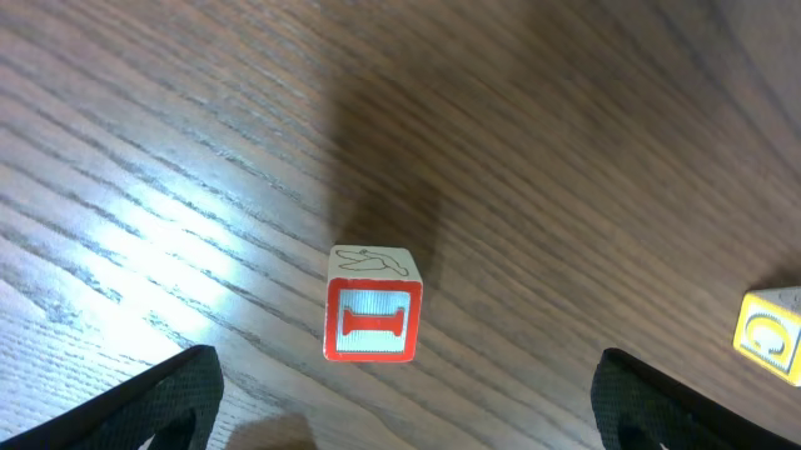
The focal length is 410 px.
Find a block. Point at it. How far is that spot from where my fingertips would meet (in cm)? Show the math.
Where the fingertips would meet: at (399, 369), depth ≈ 9.5 cm
Block: at (373, 304), depth ≈ 12.8 cm
Ahead = object depth - fingertip depth = 12.8 - 9.5 = 3.3 cm
Right of the fingertips ≈ -0.9 cm
Down from the fingertips ≈ -0.9 cm
Total distance = √(ahead² + right² + down²) = √(3.3² + (-0.9)² + (-0.9)²) = 3.5 cm
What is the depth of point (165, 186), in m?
0.139
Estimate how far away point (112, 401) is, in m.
0.066
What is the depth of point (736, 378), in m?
0.201
